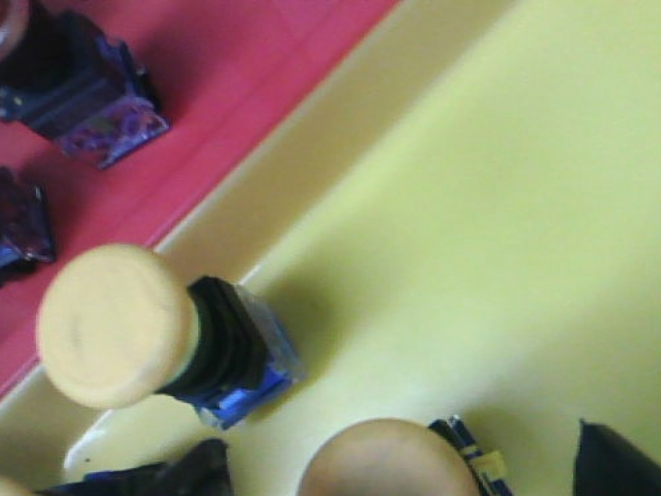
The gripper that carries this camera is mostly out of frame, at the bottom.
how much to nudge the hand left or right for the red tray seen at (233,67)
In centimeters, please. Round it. Left by 7 cm
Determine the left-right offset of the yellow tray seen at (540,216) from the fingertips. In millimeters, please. Right by 42 mm
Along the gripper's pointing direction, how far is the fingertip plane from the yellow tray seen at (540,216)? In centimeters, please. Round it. About 11 cm
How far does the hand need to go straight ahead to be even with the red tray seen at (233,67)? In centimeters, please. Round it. About 16 cm
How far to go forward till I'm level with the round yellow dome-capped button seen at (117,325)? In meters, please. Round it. About 0.04 m
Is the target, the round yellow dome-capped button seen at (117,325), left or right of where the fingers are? Left
